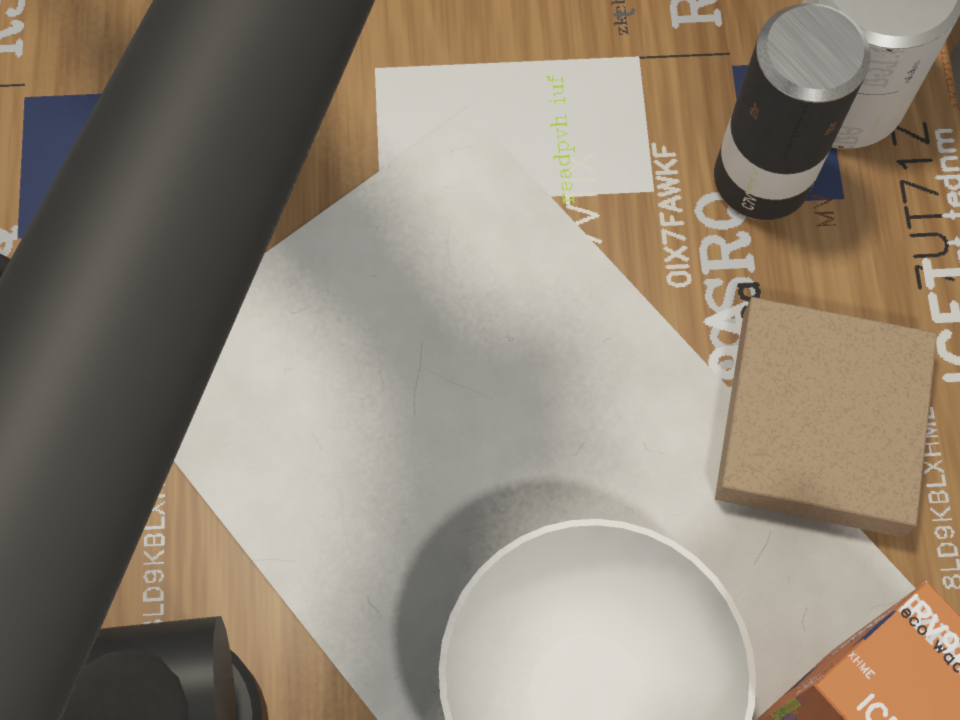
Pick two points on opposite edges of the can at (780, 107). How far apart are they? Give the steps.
Physical span ≈ 5.2 cm
Opposite edges: (740, 88), (836, 135)
Apparent span = √((836 − 740)² + (135 − 88)²) = 107 px
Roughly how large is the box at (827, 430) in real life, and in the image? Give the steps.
Physical span ≈ 10.6 cm
Opposite edges: (812, 518), (848, 316)
Apparent span = √((848 − 812)² + (518 − 316)²) = 205 px
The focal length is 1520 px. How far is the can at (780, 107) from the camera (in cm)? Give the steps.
Distance = focal length × physical span ÷ apparent span = 1520 × 5.2 ÷ 107 = 73.9 cm
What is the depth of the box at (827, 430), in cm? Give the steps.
Distance = focal length × physical span ÷ apparent span = 1520 × 10.6 ÷ 205 = 78.6 cm
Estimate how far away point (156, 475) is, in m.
0.320
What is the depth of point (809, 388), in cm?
76.0
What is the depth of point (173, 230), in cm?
33.1
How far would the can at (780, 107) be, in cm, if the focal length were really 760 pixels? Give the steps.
Distance = focal length × physical span ÷ apparent span = 760 × 5.2 ÷ 107 = 36.9 cm
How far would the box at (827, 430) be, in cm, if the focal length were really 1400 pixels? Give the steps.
Distance = focal length × physical span ÷ apparent span = 1400 × 10.6 ÷ 205 = 72.4 cm
